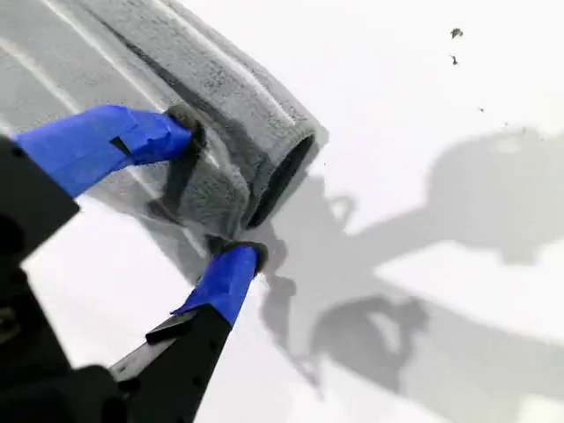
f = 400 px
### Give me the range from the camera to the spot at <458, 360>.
Roughly 16.5 cm from the viewpoint.

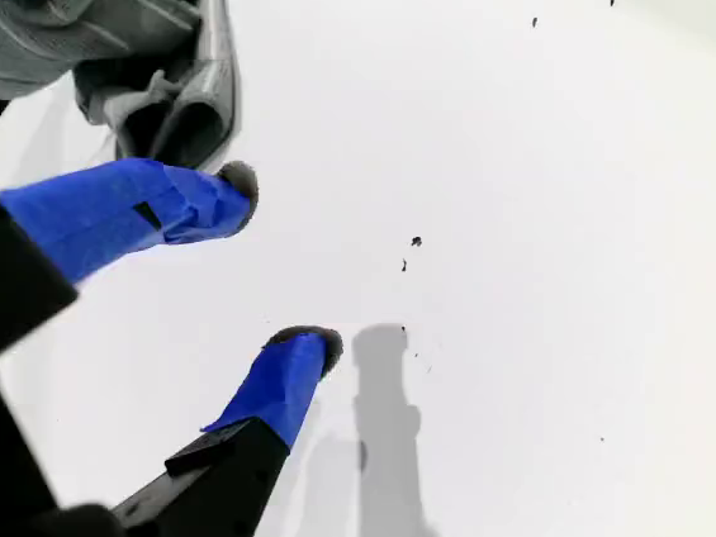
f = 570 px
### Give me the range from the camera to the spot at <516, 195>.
Roughly 15.6 cm from the viewpoint.

